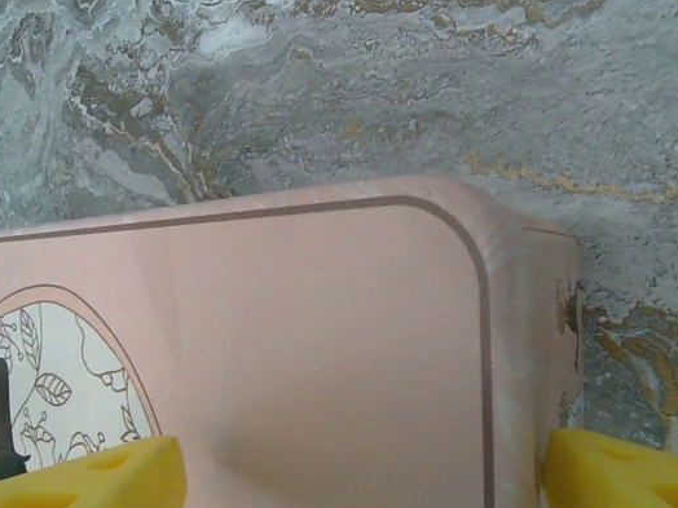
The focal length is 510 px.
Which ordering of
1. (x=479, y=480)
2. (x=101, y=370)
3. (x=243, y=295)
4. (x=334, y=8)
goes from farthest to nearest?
(x=334, y=8)
(x=101, y=370)
(x=243, y=295)
(x=479, y=480)

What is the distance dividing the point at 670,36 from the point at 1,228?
0.367m

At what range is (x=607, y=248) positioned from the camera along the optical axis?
13.6 cm

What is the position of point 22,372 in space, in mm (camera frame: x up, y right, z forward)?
(-33, -86, 139)

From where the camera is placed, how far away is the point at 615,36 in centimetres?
13.4

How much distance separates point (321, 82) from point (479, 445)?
15.3 centimetres

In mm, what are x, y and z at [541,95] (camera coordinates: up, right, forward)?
(46, 59, 145)

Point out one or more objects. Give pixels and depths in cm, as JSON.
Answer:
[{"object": "tin", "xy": [304, 383], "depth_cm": 8.5}, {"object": "veined table", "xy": [459, 73], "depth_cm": 15.9}]

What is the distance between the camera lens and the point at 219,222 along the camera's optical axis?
0.315 ft

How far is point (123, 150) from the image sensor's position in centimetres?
25.8

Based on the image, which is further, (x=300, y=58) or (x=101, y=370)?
(x=300, y=58)

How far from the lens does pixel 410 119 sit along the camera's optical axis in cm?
16.9

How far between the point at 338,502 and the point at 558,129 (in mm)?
116

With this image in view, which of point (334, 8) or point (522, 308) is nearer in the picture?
point (522, 308)

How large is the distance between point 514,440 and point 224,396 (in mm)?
53

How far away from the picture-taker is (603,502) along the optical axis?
0.232ft

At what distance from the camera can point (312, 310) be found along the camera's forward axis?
84mm

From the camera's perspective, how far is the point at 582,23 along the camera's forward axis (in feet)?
0.456
